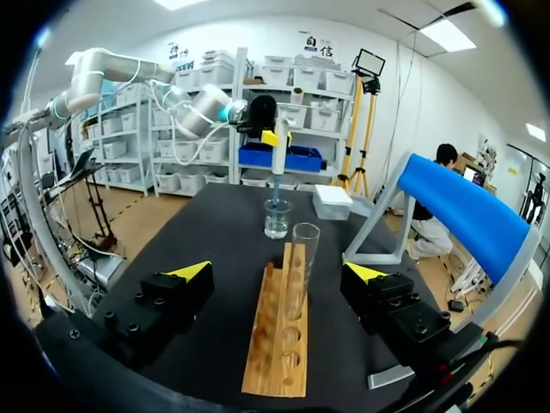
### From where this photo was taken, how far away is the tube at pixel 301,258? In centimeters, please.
13.5 cm

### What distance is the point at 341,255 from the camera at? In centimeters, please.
40.1 cm

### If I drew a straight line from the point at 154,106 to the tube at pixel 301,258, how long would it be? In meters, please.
2.916 m

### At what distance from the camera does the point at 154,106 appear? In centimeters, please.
190.9 cm

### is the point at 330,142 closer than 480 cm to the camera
yes

